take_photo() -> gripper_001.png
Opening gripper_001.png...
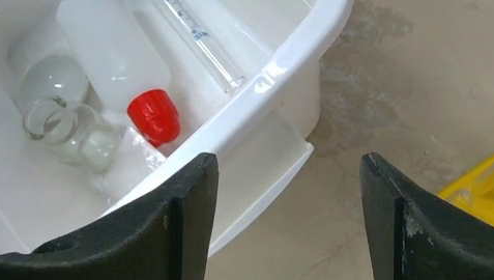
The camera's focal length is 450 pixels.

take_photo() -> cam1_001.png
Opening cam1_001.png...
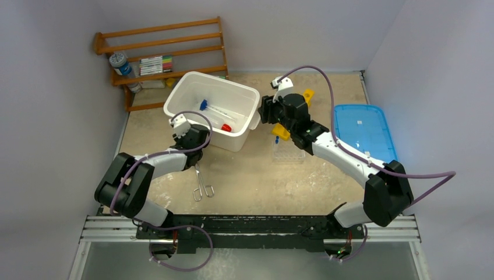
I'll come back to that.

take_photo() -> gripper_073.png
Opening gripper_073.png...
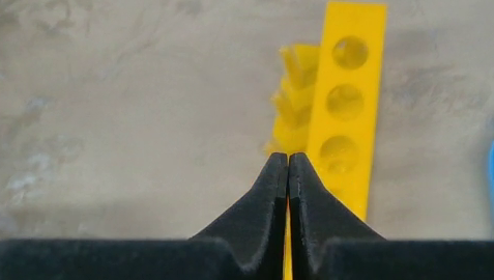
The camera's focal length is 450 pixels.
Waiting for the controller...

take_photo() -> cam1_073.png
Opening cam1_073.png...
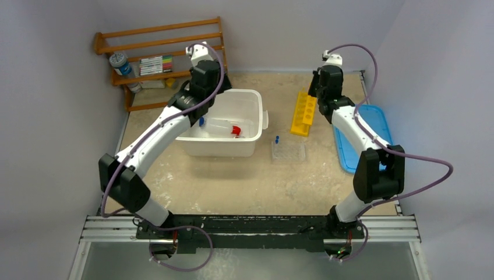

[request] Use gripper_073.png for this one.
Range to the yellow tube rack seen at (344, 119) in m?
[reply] The yellow tube rack seen at (344, 119) sits about 0.261 meters away.
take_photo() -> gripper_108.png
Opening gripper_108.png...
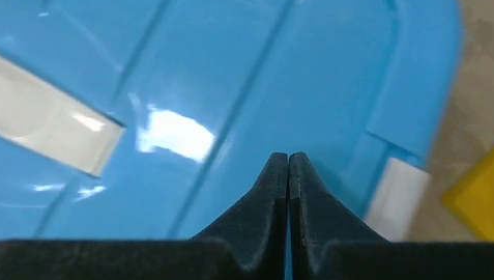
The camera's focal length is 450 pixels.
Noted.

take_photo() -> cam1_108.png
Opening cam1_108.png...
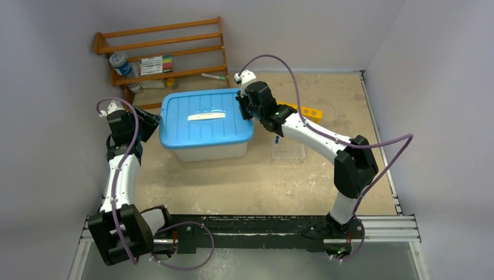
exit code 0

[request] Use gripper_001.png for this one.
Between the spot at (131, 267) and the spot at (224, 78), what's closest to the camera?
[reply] The spot at (131, 267), I think.
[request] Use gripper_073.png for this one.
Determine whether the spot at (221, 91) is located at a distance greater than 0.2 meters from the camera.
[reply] Yes
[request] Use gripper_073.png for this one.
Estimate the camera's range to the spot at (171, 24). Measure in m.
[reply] Its depth is about 0.400 meters.
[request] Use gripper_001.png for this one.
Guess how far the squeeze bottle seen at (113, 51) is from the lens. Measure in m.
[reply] That's 0.364 meters.
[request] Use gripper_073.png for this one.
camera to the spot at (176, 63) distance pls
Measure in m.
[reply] 0.391 meters, roughly.
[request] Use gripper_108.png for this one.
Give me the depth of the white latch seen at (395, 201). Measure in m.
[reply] About 0.136 meters.
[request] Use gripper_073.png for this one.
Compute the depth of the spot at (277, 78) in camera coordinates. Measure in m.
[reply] It's roughly 0.369 meters from the lens.
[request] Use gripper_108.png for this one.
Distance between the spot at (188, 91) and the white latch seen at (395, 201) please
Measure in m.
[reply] Roughly 0.078 meters.
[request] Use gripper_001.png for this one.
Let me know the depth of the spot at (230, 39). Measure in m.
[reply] About 0.384 meters.
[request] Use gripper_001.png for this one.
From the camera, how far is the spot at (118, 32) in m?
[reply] The depth is 0.371 meters.
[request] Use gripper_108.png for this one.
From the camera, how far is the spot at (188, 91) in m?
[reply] That's 0.158 meters.
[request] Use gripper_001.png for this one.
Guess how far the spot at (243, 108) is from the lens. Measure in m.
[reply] 0.189 meters or so.
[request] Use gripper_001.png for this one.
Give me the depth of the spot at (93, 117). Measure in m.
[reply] Depth: 0.376 meters.
